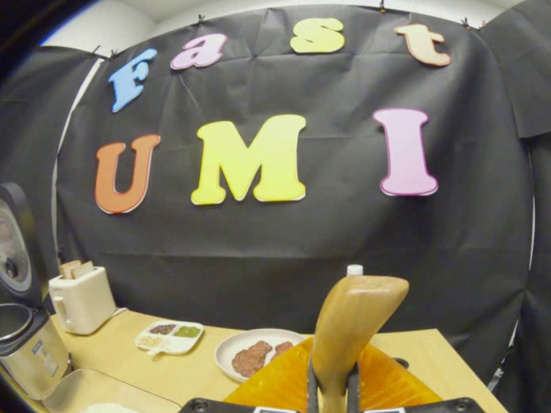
camera-to-point at (220, 360) distance (metres) = 0.40
the point at (468, 295) to the point at (315, 46) straight line (metres) = 1.06
distance from camera to the small divided dish at (169, 336) (metres) = 0.50
depth to the wooden spoon at (350, 326) (metres) = 0.08
Euclidean distance the wooden spoon at (350, 326) to the point at (532, 200) (metres) = 0.87
the point at (425, 240) depth (from camera) (metres) = 0.61
extra camera distance the point at (315, 46) compared to the point at (532, 200) (metres) = 0.24
deeper object, the point at (468, 295) vs the point at (395, 88) = point at (395, 88)
